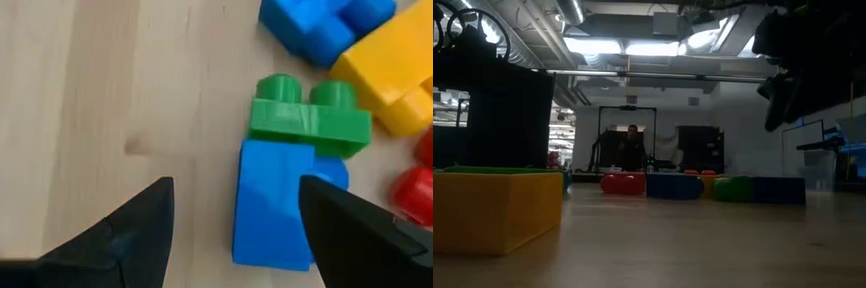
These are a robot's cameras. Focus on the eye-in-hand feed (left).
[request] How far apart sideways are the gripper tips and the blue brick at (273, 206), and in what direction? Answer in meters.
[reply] 0.024 meters to the right.
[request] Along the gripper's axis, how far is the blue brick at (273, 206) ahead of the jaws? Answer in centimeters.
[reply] Roughly 4.6 centimeters.
